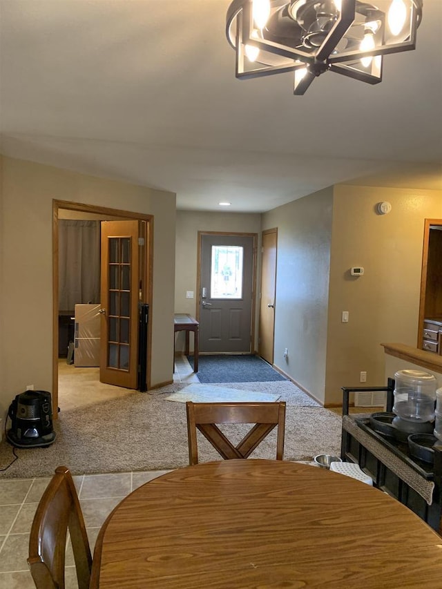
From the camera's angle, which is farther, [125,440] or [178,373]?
[178,373]

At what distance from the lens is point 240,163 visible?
3.57 metres

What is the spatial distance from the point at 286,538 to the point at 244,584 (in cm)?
22

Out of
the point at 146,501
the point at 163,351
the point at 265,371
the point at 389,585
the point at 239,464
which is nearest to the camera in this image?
the point at 389,585

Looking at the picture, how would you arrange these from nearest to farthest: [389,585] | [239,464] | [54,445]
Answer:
1. [389,585]
2. [239,464]
3. [54,445]

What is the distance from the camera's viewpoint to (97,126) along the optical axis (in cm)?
269

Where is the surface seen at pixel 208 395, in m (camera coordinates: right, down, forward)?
(-0.15, 1.17, 4.88)

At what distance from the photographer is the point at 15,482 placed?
9.55 ft

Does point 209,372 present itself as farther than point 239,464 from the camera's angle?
Yes

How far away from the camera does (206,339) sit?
716 centimetres

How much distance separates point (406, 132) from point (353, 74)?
5.68ft

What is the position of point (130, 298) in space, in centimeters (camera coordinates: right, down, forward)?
(-106, 5, 499)

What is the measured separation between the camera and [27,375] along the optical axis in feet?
12.4

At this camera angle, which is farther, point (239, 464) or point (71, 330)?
point (71, 330)

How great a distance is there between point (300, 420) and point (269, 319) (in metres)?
2.62

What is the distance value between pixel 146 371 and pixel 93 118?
317cm

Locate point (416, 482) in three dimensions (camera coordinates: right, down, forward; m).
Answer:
(0.88, 0.85, 1.91)

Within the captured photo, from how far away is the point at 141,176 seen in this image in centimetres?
422

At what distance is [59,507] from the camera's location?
3.76ft

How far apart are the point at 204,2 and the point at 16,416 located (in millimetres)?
3255

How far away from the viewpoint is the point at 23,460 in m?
3.20

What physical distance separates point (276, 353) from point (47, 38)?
5176 mm

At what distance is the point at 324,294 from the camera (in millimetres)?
4570
